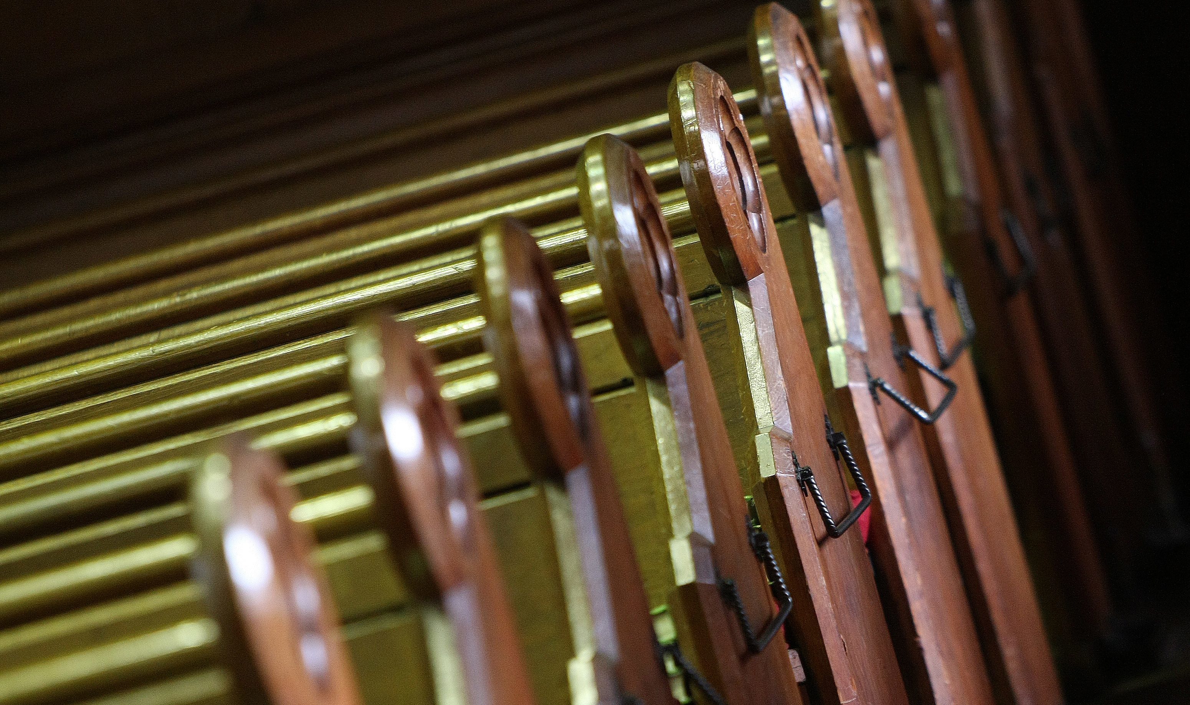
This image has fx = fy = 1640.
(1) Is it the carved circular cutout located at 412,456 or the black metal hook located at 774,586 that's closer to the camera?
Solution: The carved circular cutout
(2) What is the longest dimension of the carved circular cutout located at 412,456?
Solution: 0.122 m
